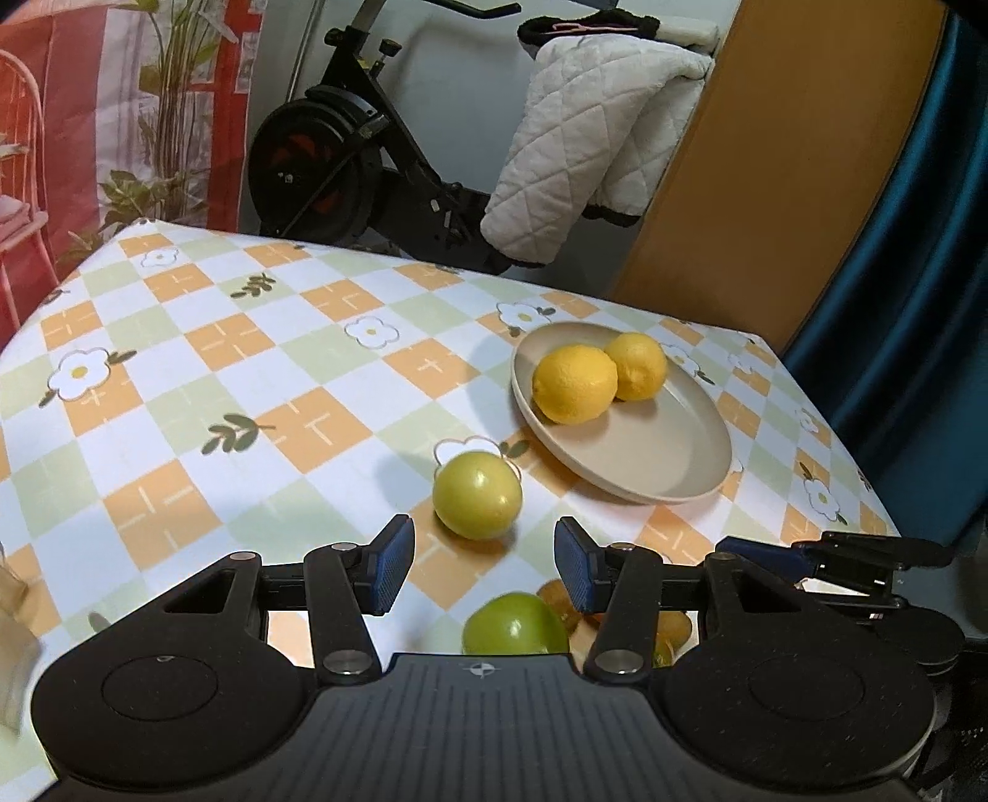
Camera-to-orange panel range, in mm? No need to be exact. Don't use digits. four hundred eighty-six millimetres
How wide is the pale yellow-green fruit located at column 477, row 494 from the gripper's point of view, in mm? No need to be exact. Don't use digits. forty-seven millimetres
When you look at this photo, can you tell me which of the two, the pale yellow-green fruit located at column 477, row 494 or the beige plate, is positioned farther away from the camera that took it? the beige plate
Tell me: the quilted white cover or the green fruit located at column 516, row 627, which is nearer the camera? the green fruit
Determine the distance from the green fruit located at column 516, row 627 to the pale yellow-green fruit located at column 477, row 494. (Unit: mm) No need to be exact. Don't use digits. seventy-two millimetres
